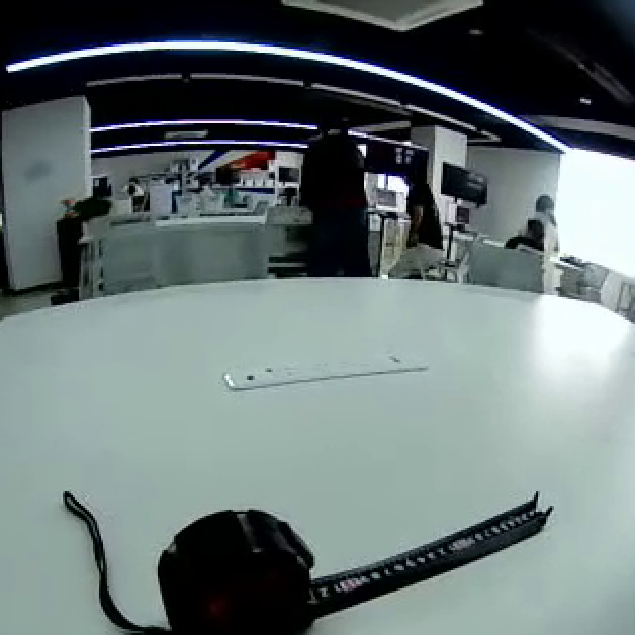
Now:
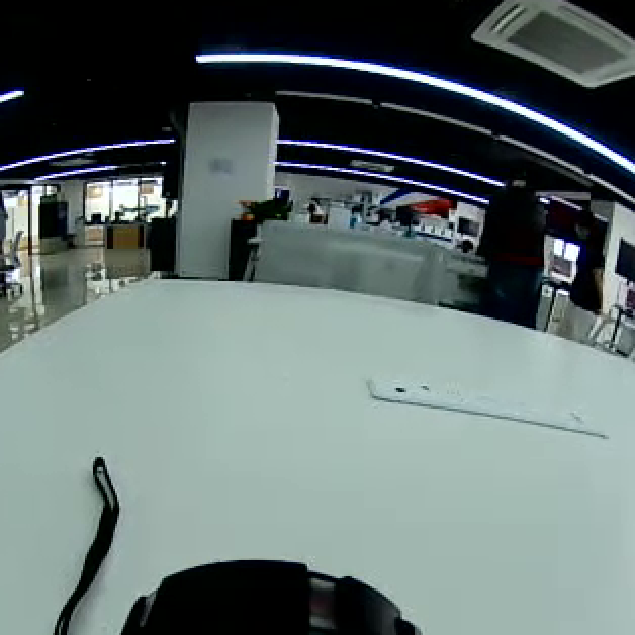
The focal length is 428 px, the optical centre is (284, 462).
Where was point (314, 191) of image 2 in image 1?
[131, 170]
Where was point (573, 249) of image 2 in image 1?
[396, 181]
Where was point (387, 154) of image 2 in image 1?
[200, 121]
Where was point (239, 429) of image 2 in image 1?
[145, 440]
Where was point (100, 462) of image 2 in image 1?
[67, 494]
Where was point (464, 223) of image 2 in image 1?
[284, 171]
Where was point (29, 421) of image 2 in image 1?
out of view
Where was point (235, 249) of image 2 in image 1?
[65, 252]
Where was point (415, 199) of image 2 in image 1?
[232, 157]
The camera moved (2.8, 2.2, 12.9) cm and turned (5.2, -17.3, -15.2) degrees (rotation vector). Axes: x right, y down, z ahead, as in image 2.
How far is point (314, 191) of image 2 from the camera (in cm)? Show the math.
Same point in image 1: (131, 170)
Lens distortion: too large to triangulate
Depth ≈ 516.4 cm
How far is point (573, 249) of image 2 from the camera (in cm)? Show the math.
Same point in image 1: (396, 181)
Lens distortion: too large to triangulate
Depth ≈ 274.3 cm
